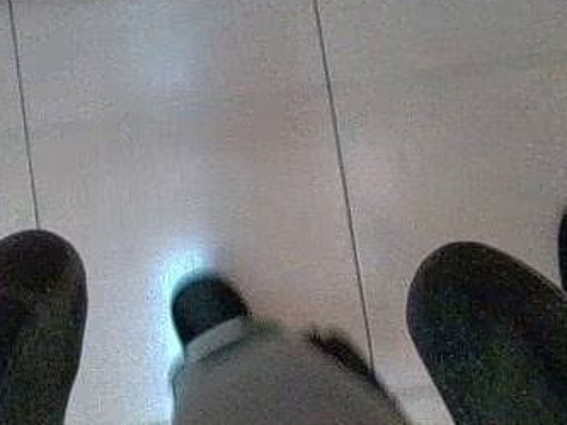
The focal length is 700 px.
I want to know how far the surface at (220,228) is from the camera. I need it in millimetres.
~635 millimetres
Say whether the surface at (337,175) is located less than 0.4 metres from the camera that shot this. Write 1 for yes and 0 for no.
0
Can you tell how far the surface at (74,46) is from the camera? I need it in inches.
~24.4 inches
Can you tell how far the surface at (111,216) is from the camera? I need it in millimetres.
~626 millimetres
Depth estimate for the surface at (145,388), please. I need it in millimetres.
~620 millimetres
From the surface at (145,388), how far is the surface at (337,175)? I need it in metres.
~0.265 metres
